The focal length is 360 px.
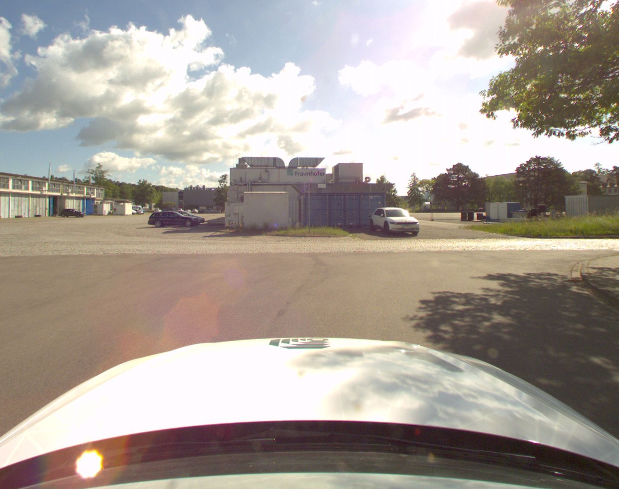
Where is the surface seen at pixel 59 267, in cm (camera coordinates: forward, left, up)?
(956, 670, -60)

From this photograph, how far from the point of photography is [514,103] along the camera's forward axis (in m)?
9.73

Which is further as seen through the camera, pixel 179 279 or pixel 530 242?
pixel 530 242

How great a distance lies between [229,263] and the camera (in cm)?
1002

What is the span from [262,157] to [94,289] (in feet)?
86.3

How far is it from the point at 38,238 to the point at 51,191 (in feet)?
205

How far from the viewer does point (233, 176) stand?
103 ft

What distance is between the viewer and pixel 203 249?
1403 cm

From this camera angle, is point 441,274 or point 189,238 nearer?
point 441,274

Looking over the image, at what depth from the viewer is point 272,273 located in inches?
334

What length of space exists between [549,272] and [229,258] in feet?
27.8

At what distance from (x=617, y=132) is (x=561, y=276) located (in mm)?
3483

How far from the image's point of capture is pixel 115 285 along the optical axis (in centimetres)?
722

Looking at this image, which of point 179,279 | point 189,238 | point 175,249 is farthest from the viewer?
point 189,238

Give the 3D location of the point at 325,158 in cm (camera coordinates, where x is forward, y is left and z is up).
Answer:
(3239, -133, 773)

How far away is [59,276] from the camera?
27.3ft

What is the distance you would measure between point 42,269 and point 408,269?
9.50 metres

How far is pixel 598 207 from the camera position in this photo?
1171 inches

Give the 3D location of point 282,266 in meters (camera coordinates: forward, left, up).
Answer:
(9.62, 0.75, -0.53)

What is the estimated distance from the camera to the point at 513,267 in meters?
9.92

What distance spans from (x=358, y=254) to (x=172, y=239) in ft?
40.5

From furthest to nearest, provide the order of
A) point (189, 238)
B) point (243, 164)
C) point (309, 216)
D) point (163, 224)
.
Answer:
point (243, 164) > point (163, 224) > point (309, 216) > point (189, 238)

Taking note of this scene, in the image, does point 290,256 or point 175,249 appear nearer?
point 290,256
